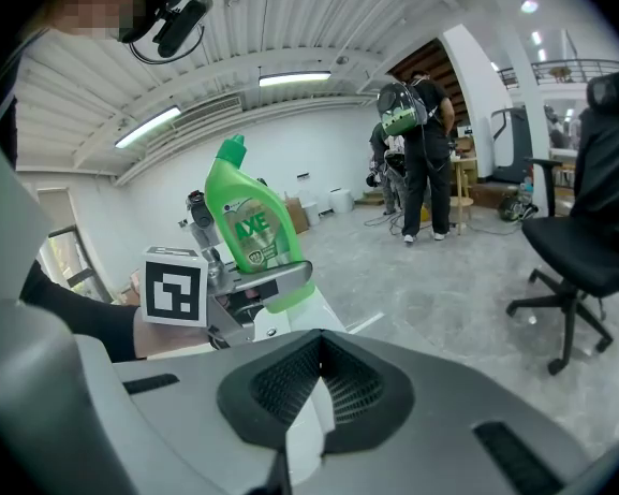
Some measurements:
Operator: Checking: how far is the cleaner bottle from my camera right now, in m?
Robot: 0.19 m
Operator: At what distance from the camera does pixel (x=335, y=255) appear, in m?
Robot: 1.70 m
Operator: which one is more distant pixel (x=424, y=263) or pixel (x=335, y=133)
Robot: pixel (x=335, y=133)
